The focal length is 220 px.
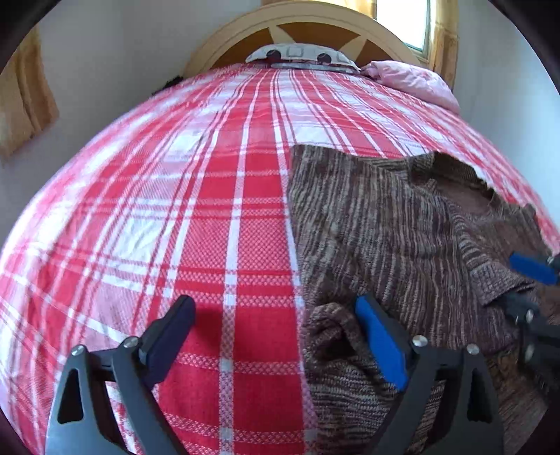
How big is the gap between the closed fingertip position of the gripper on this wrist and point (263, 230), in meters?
0.047

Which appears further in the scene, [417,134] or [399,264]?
[417,134]

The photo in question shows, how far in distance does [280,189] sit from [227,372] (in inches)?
5.70

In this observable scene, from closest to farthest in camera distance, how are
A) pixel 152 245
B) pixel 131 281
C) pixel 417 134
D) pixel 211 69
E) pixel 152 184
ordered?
pixel 131 281
pixel 152 245
pixel 152 184
pixel 417 134
pixel 211 69

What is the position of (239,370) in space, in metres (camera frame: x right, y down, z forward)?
(-0.017, 0.067, 0.093)

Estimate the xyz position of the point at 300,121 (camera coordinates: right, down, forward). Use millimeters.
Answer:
(39, -169, 275)

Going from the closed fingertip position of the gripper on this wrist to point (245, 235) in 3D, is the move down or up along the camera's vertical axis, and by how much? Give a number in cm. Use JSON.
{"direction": "up", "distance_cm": 3.7}

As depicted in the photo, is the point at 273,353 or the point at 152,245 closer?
the point at 273,353

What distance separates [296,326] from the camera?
109 mm

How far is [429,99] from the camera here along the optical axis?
28.60 inches

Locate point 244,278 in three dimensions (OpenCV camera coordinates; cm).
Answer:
(-1.8, 2.4, 12.9)

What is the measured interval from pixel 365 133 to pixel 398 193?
0.154 metres

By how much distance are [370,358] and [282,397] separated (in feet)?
0.153

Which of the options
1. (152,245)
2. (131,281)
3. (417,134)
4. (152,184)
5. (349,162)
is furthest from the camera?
(417,134)

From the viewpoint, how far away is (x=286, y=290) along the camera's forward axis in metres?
0.123

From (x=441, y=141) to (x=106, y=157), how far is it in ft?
2.060

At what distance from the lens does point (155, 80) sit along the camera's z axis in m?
1.140

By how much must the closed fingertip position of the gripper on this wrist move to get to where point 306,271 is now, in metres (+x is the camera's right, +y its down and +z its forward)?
(0.019, -0.016, -0.014)

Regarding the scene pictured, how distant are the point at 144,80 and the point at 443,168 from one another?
6.412 ft

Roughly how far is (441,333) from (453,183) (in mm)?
208

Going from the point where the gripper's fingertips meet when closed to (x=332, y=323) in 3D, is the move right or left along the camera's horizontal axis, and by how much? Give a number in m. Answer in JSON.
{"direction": "right", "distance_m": 0.027}

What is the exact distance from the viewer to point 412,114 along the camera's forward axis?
0.418 metres

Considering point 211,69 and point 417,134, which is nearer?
point 417,134

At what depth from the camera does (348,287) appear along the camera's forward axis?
0.110 meters

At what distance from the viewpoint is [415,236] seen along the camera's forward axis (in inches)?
5.18

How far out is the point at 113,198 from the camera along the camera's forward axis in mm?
180

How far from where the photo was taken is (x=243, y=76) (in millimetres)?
691
